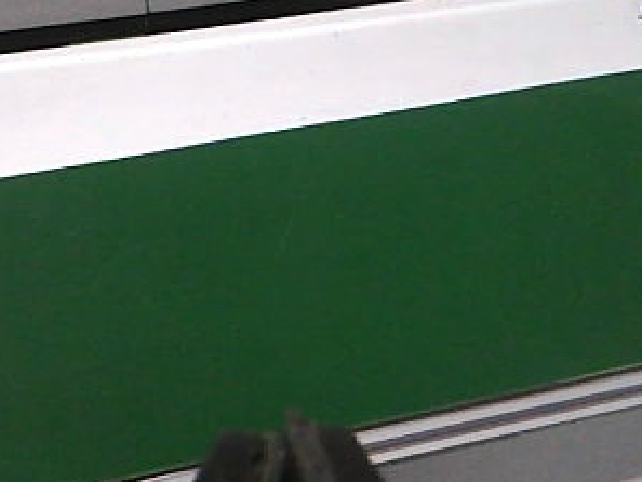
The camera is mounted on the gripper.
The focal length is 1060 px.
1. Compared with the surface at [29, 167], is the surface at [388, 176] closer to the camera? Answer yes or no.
Yes
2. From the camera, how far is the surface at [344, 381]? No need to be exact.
About 35 cm
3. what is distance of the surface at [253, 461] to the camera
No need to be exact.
About 11 cm
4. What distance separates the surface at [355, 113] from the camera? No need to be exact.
About 56 cm
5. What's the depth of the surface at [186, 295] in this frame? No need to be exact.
About 38 cm
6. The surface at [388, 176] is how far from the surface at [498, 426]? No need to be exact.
About 11 cm
